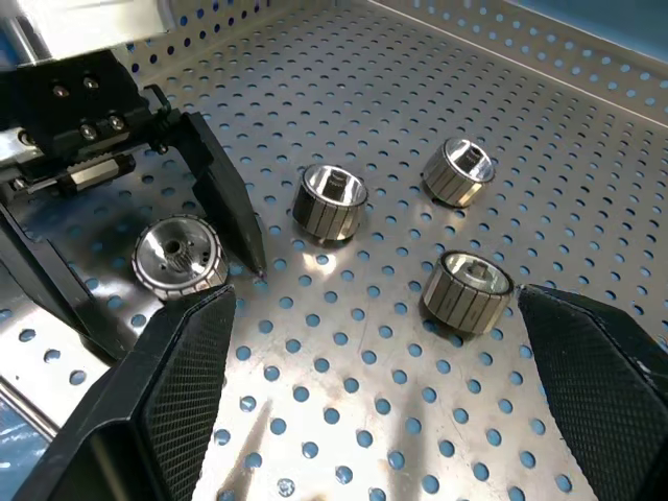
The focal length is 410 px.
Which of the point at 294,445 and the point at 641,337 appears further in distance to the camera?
the point at 294,445

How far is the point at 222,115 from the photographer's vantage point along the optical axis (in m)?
0.260

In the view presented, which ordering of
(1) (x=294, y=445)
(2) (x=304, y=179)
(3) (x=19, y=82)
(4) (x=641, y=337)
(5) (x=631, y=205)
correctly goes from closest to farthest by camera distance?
(4) (x=641, y=337) < (3) (x=19, y=82) < (1) (x=294, y=445) < (2) (x=304, y=179) < (5) (x=631, y=205)

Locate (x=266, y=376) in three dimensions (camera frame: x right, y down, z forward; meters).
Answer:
(-0.025, 0.051, 0.171)

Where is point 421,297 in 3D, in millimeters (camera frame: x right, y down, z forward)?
(46, 23, 205)

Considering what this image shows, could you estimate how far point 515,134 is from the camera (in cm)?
29.2

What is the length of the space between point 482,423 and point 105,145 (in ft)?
0.603

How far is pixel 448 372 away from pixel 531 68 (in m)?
0.298

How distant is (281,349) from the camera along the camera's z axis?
17.9 cm

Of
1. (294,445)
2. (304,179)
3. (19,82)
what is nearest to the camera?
(19,82)

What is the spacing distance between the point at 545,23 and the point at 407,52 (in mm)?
117

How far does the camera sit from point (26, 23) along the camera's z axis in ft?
0.286

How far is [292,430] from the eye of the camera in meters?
0.161

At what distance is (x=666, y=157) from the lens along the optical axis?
0.990 ft

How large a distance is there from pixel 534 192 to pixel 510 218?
33 millimetres

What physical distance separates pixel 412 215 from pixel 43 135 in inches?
6.91

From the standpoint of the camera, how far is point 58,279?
137mm

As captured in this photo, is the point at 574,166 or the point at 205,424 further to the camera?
the point at 574,166

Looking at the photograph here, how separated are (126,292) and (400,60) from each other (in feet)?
0.884

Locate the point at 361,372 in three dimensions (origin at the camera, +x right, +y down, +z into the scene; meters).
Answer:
(0.015, 0.052, 0.178)

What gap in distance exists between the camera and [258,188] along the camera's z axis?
0.230 meters

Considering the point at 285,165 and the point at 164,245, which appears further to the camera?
the point at 285,165

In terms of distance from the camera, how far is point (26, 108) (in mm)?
124
